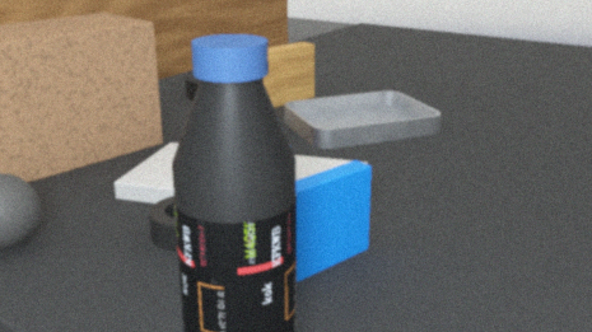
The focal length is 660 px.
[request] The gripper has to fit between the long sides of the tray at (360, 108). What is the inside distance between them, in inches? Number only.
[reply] 3.9
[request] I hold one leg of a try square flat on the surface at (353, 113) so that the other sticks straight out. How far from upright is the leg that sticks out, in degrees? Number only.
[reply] 2
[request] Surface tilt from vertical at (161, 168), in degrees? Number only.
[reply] 90
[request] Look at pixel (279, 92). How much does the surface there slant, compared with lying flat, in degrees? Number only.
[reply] 90
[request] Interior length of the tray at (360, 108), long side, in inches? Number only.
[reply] 5.3
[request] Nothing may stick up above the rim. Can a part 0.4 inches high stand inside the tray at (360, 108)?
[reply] yes
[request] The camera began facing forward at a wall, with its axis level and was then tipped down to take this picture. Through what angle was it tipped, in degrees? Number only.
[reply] 22
